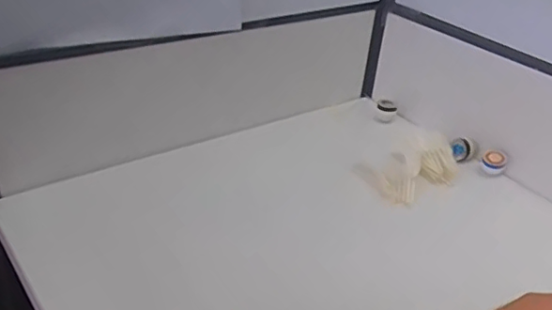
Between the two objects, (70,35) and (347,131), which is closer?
(70,35)

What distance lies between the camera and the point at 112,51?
54.3cm

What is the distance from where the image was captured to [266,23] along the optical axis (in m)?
0.625

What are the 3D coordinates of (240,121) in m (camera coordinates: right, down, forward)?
(-0.042, -0.040, 0.672)

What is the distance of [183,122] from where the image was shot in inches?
24.87

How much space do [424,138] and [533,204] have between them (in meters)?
0.200

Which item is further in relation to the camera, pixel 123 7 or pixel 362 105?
pixel 362 105

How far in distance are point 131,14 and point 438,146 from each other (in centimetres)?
36.1

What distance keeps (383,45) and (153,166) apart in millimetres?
339

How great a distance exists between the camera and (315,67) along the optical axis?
2.325ft

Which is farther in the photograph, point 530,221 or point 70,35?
point 530,221

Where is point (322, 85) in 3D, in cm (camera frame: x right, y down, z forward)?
(6.0, -8.9, 73.0)

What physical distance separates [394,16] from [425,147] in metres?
0.197

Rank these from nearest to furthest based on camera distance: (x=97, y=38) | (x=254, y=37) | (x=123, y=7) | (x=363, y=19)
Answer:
(x=123, y=7)
(x=97, y=38)
(x=254, y=37)
(x=363, y=19)

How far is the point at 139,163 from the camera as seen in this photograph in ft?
2.035

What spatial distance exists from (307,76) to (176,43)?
18.9cm

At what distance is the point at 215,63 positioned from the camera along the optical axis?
24.42 inches

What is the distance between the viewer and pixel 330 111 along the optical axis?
0.740m

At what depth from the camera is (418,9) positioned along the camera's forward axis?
0.726 meters

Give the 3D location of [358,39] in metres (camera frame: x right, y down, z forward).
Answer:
(0.106, -0.148, 0.726)

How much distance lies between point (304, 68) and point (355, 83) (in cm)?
9.6

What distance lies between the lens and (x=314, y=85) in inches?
28.40

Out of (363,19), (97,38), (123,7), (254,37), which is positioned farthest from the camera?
(363,19)
